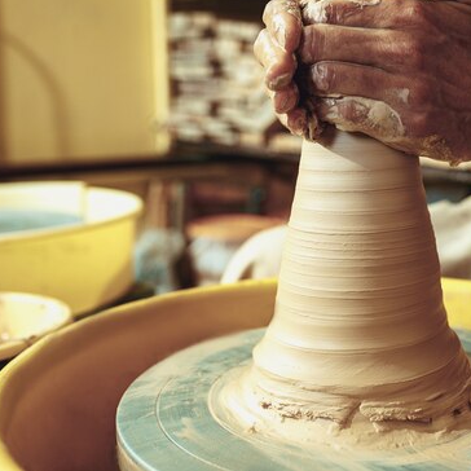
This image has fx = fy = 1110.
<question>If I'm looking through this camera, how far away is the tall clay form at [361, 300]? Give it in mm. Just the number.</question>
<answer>689</answer>
